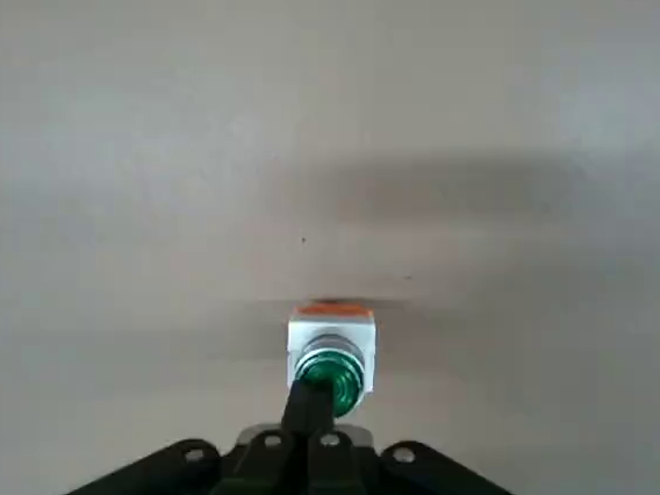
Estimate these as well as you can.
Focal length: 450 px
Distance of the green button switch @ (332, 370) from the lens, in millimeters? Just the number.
173

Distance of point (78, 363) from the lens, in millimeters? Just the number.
241

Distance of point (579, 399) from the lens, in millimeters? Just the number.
237

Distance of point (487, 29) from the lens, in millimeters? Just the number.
209

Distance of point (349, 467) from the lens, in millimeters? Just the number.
95

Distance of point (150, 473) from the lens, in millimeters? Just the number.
95

